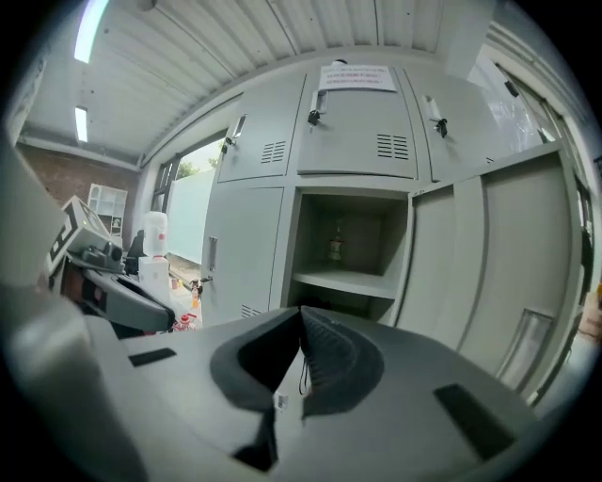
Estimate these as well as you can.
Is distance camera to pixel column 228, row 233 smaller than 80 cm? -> yes
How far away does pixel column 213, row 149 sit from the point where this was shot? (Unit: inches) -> Somewhere near 71.7 in.
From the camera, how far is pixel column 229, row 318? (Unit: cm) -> Somewhere near 37.6 cm.
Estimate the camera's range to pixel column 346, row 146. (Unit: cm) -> I'd estimate 27.1 cm.
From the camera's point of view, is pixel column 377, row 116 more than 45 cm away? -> no
